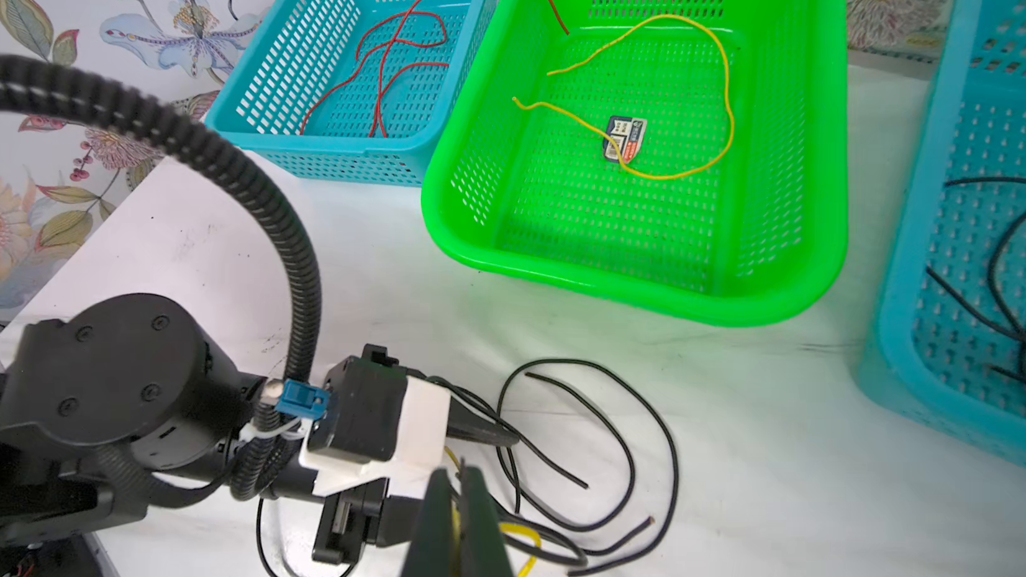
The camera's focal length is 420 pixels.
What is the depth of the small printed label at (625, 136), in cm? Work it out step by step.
Actual size ≈ 4.6 cm
Edges: (622, 162), (628, 117)
Size in pixels = sqrt((628 - 622)^2 + (162 - 117)^2) = 45 px
Depth = focal length * actual size / size in pixels = 420 * 4.6 / 45 = 42.9 cm
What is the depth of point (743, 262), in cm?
31.2
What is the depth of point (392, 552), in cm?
31.1
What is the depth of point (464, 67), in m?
0.366
